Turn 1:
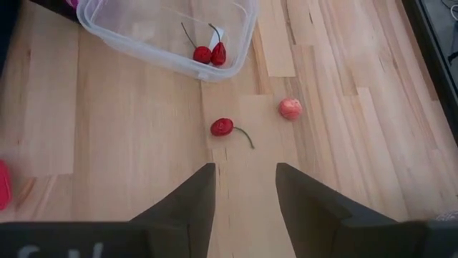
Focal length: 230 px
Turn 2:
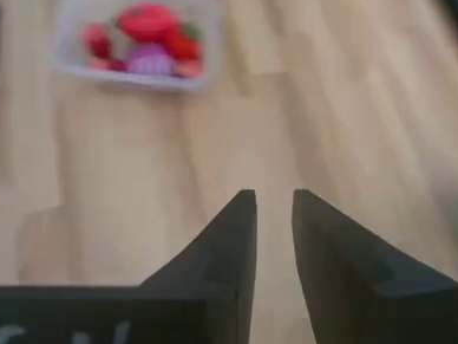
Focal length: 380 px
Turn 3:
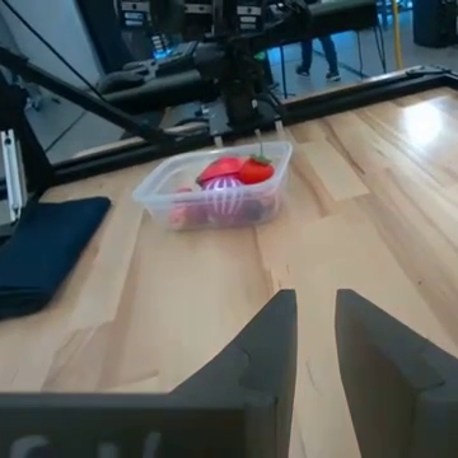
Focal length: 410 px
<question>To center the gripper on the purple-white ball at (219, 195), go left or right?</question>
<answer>left</answer>
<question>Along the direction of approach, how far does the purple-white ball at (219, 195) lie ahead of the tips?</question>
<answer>31.7 centimetres</answer>
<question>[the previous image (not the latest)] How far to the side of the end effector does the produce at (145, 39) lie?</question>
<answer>left 11.9 centimetres</answer>
